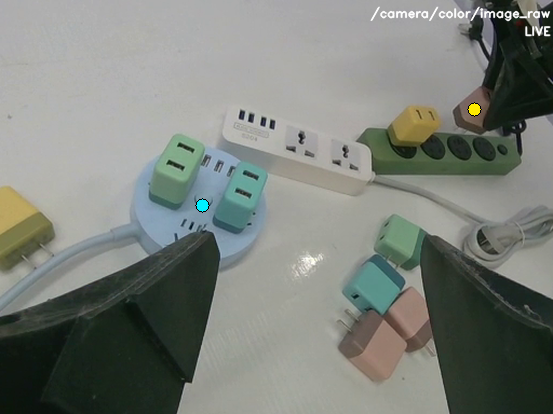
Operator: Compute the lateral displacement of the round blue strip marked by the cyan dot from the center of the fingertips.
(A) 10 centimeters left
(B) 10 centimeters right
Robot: (A) 10 centimeters left
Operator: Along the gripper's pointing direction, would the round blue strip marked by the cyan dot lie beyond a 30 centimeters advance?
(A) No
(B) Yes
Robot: (A) No
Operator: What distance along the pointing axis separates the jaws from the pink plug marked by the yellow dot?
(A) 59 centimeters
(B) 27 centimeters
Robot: (B) 27 centimeters
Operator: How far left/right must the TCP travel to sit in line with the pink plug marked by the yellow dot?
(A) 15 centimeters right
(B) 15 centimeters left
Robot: (A) 15 centimeters right
